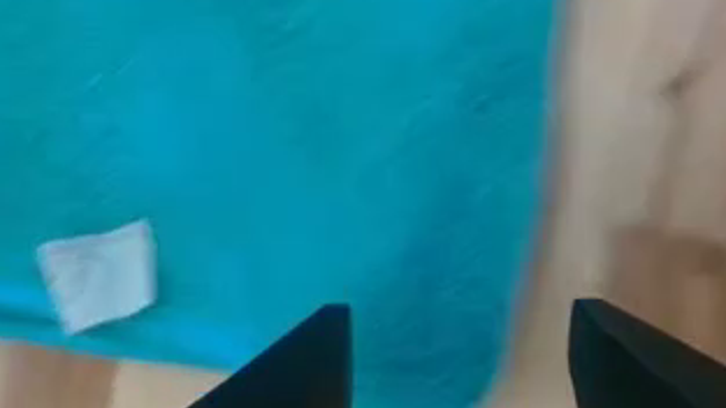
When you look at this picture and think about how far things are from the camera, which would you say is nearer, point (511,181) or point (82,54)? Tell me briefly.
Point (511,181) sits closer.
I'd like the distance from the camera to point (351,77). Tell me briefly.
Somewhere near 5.6 inches.
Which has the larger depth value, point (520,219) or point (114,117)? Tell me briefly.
Looks like point (114,117).
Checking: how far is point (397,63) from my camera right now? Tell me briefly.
5.5 inches from the camera.
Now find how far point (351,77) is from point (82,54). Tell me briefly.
approx 2.4 inches
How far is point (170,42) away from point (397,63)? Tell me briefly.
1.9 inches or so.
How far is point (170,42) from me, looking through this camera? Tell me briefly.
Approximately 6.1 inches.
